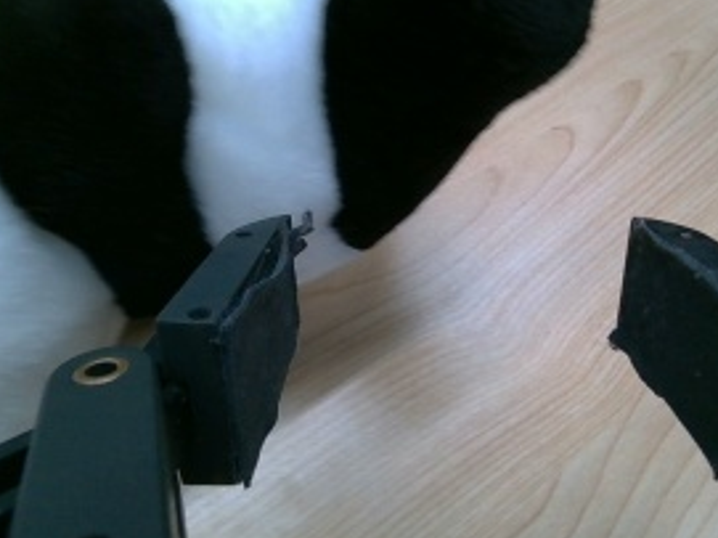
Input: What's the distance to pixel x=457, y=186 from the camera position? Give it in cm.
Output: Estimated at 21.9 centimetres.
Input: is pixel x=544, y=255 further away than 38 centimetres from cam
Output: no
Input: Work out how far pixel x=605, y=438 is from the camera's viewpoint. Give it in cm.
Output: Roughly 17.3 centimetres.
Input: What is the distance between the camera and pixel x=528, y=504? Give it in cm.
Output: Somewhere near 16.4 centimetres.
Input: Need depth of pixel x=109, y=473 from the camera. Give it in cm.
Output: Somewhere near 5.6 centimetres.
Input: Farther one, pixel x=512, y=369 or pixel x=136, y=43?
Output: Pixel x=512, y=369 is farther.
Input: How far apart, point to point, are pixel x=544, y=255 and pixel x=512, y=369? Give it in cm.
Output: That's roughly 4.6 centimetres.
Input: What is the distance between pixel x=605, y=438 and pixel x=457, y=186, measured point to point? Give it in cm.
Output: Around 10.3 centimetres, point to point.
